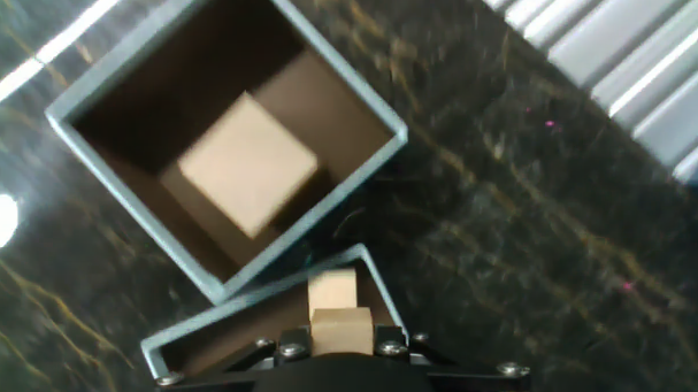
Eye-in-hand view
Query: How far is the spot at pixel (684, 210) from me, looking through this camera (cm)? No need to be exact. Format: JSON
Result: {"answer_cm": 35}
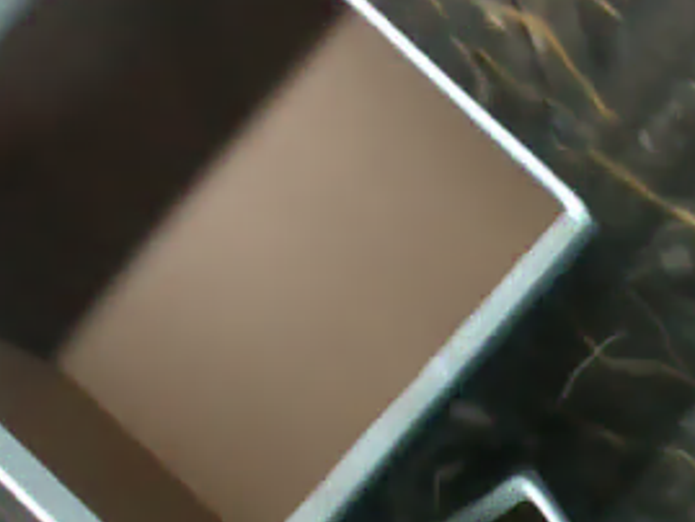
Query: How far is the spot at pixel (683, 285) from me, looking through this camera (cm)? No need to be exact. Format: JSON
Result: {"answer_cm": 33}
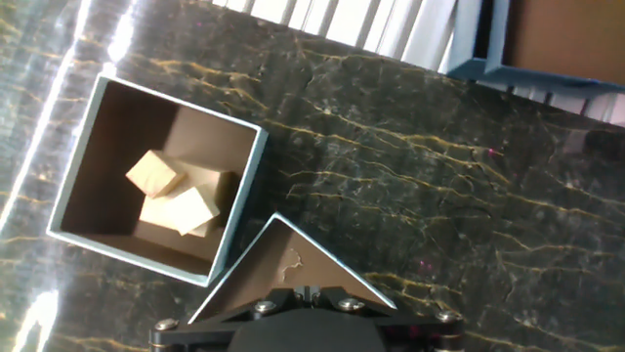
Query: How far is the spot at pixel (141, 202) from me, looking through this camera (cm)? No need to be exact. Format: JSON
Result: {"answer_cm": 45}
